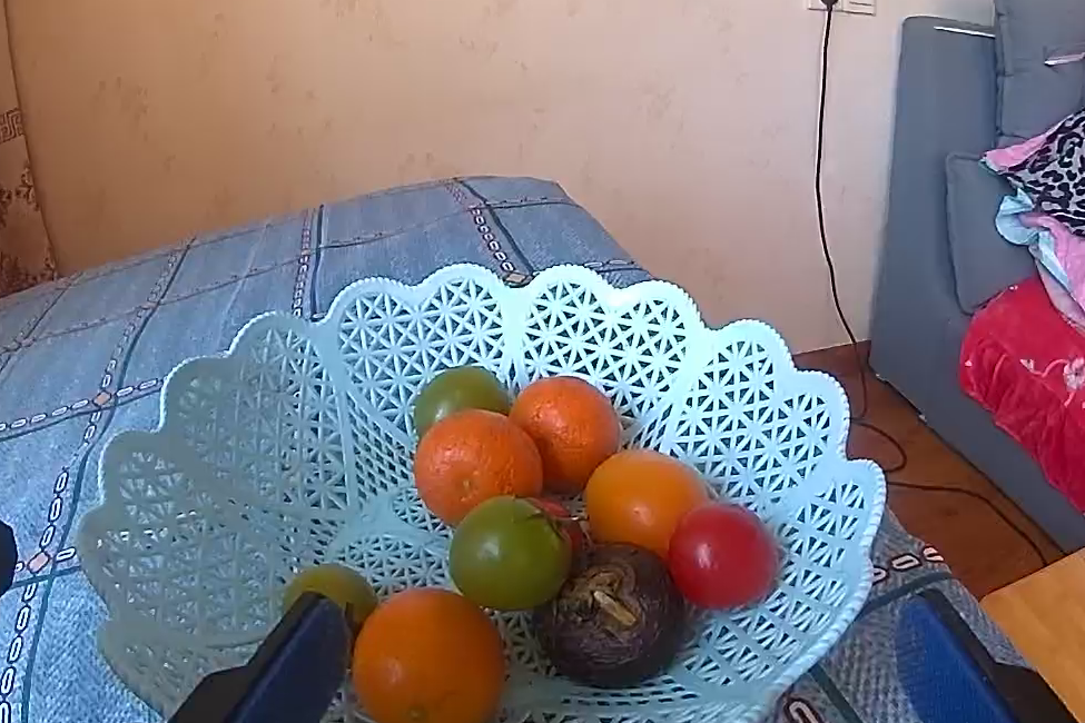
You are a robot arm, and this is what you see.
**Question:** If the items were listed from top to bottom as they appear in the image, would the green fruit at pixel x=508, y=550 come before the orange fruit at pixel x=427, y=664?
Options: yes | no
**Answer:** yes

**Question:** Sorting the orange fruit at pixel x=427, y=664 and the green fruit at pixel x=508, y=550 by pixel row counted from the top, largest first, which ends up first in the list: the green fruit at pixel x=508, y=550 or the orange fruit at pixel x=427, y=664?
Options: the orange fruit | the green fruit
**Answer:** the orange fruit

